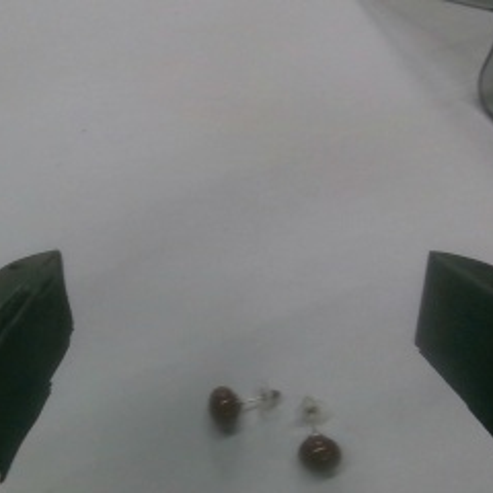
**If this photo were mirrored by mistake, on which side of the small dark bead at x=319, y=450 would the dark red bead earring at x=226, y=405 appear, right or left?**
right

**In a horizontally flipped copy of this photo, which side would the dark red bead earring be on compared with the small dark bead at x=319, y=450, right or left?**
right

